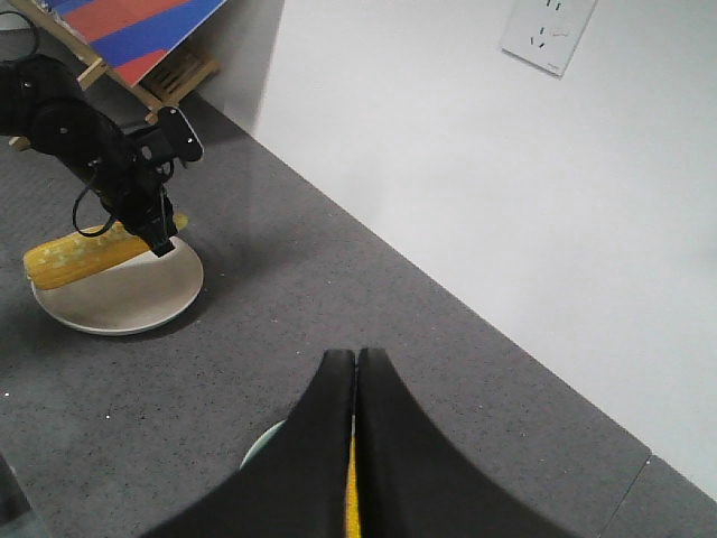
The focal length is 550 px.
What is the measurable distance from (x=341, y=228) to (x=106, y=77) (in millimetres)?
588

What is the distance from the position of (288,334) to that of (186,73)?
1.965ft

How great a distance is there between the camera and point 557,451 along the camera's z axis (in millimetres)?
662

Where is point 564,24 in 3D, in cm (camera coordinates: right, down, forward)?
(22.9, -25.4, 61.3)

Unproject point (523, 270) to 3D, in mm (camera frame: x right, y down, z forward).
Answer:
(230, 22, 761)

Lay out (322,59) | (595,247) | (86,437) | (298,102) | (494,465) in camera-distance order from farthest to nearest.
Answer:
1. (298,102)
2. (322,59)
3. (595,247)
4. (494,465)
5. (86,437)

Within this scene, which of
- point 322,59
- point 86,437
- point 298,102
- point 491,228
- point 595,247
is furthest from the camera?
point 298,102

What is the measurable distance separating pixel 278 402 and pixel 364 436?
560 mm

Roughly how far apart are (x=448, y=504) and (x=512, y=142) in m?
0.69

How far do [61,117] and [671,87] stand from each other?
1.886 ft

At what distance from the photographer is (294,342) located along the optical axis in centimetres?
70.6

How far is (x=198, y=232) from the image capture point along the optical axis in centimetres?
83.2

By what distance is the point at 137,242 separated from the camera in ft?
2.09

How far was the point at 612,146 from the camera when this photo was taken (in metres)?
0.63

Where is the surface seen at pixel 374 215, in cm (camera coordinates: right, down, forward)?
(3.1, -6.5, 92.6)

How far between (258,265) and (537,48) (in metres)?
0.46

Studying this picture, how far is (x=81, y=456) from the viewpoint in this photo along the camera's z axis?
0.53 metres

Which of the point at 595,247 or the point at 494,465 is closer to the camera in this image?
the point at 494,465

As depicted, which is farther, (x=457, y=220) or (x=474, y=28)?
(x=457, y=220)

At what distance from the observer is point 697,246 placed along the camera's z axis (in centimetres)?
60.2

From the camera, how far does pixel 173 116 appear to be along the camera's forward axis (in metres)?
0.58

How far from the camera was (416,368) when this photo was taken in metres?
0.72

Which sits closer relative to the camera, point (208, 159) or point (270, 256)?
point (270, 256)
